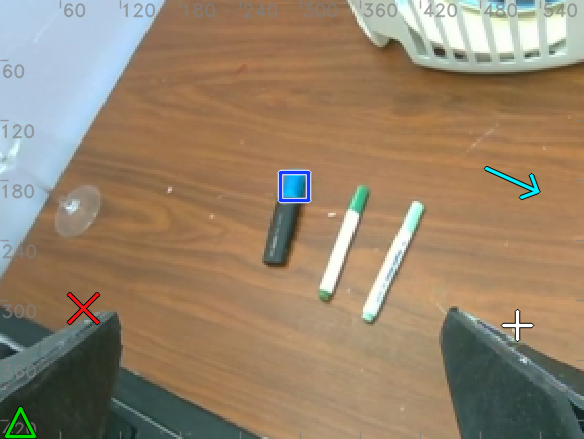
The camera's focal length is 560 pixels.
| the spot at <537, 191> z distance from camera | 0.496 metres |
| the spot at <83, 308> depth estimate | 0.672 metres |
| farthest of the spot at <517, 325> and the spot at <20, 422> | the spot at <517, 325> |
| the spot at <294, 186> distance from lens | 0.597 metres |
